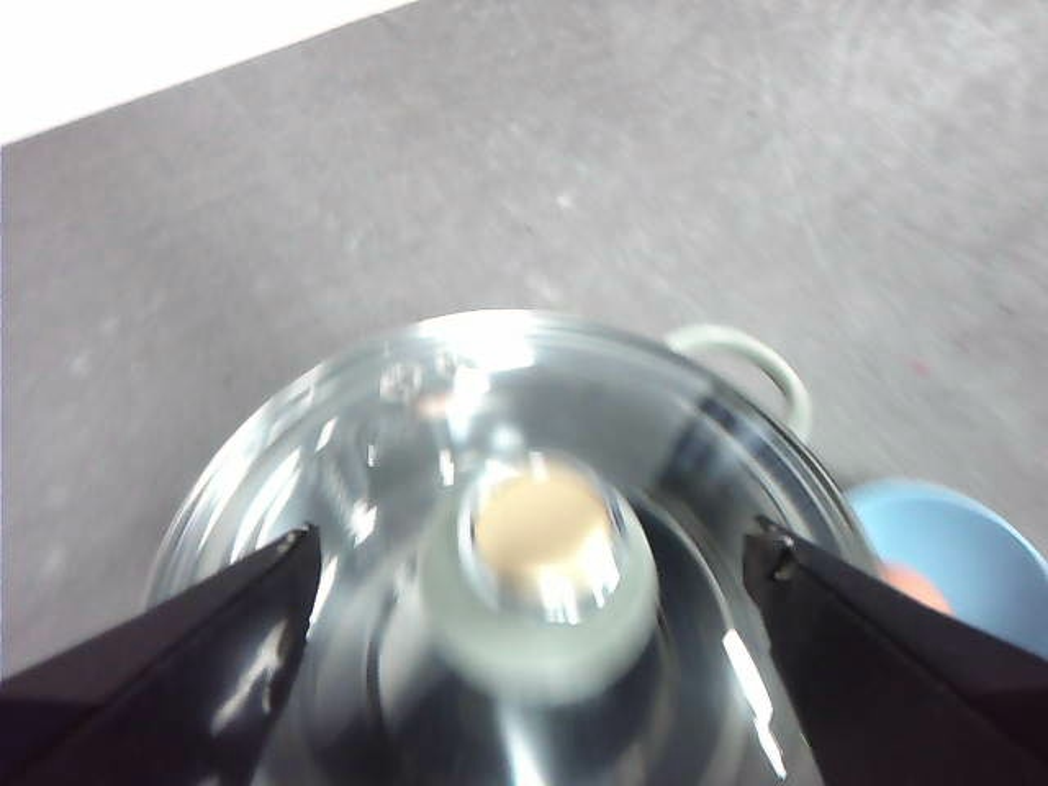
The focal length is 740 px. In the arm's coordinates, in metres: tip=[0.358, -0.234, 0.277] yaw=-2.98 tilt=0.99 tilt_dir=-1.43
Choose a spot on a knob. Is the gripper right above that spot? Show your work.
Knob: pixel (541, 565)
Going straight down, the gripper lands at: (527, 683)
Error right in the picture ≈ 0.003 m
Error up in the picture ≈ 0.023 m
Picture right, in the arm's axes = (cos(yaw), sin(yaw)) = (cos(-2.98), sin(-2.98)) = (-0.987, -0.161)
Picture up, in the arm's axes = (-sin(yaw), cos(yaw)) = (0.161, -0.987)
Move = error right × picture right + error up × picture up = 0.003 × (-0.987, -0.161) + 0.023 × (0.161, -0.987) = (0.001, -0.023) m
Target = tip + move = (0.358, -0.234) + (0.001, -0.023) = (0.359, -0.257) m
Distance to move = √(0.001² + (-0.023)²) = 0.023 m
Lined up (within 0.02 m)? 0.023 ≥ 0.02, so no
